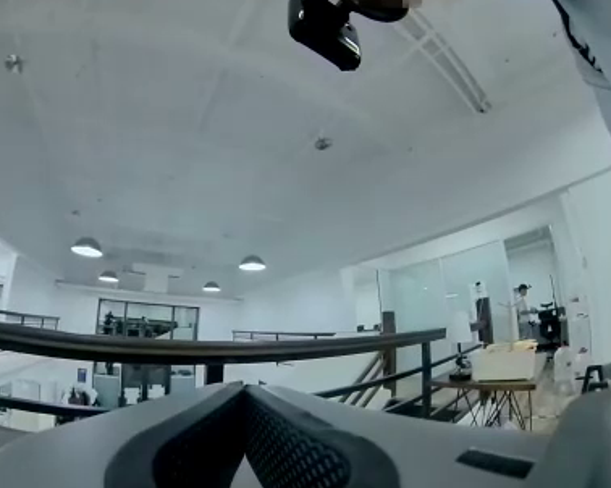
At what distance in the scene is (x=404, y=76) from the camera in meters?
2.518

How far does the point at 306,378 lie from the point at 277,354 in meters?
2.255

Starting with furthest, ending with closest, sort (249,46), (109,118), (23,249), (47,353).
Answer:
(23,249) > (109,118) > (249,46) > (47,353)

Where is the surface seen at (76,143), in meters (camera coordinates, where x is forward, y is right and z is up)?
(2.343, -3.062, 1.515)

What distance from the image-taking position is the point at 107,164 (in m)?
2.878

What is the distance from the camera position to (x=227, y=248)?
19.712 ft

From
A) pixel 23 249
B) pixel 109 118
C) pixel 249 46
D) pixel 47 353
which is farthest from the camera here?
pixel 23 249

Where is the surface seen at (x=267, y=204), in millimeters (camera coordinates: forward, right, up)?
(4645, -711, 769)

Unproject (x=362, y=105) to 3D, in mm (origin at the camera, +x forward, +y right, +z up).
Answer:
(2894, 759, 1695)

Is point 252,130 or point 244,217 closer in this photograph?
point 252,130

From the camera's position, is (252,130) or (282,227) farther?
(282,227)

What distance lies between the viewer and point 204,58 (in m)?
2.004

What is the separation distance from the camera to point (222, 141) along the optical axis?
3107 millimetres

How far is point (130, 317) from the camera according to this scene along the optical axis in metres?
5.439

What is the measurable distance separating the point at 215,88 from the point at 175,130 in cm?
84.2

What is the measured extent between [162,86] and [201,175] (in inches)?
64.26

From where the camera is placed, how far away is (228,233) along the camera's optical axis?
5.454 meters

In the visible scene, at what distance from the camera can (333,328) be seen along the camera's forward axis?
4897 mm

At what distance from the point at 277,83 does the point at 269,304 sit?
205.43 inches

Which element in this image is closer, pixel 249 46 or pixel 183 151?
pixel 249 46

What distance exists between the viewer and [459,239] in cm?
418.2

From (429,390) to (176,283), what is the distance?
656.9 cm

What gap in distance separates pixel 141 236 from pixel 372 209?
16.620 feet
